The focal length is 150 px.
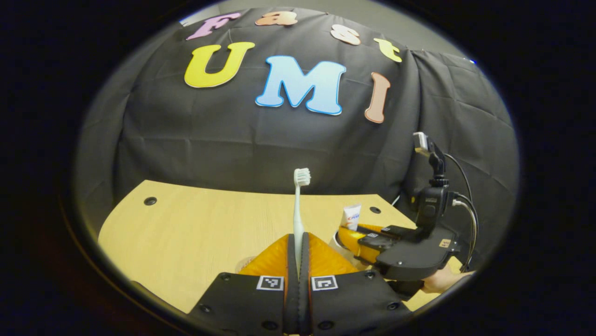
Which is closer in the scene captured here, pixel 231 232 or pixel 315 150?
pixel 231 232

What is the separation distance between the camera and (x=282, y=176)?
2.428ft

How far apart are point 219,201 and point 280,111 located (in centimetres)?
50.8

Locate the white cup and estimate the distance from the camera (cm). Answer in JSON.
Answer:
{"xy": [335, 243], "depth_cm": 26.5}

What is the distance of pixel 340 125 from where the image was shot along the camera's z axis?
0.694 metres

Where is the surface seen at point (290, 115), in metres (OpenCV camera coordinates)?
(-0.034, -0.289, 0.648)

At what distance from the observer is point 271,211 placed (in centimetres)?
50.9

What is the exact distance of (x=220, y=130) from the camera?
0.599 m

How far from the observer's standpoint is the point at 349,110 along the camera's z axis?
26.09 inches

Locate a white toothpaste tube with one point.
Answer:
(351,217)

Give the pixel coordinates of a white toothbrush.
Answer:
[298,210]

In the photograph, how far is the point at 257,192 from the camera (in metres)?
0.742

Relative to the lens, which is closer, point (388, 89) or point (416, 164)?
point (388, 89)

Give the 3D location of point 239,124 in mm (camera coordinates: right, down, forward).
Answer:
(-267, -241, 613)

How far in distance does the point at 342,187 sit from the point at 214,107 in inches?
32.42

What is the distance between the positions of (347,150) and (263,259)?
0.743 metres

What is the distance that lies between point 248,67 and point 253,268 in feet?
2.608

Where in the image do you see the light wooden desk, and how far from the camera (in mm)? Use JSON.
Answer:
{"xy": [195, 224], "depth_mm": 340}

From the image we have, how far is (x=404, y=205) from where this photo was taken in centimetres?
82.5

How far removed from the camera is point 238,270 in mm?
238
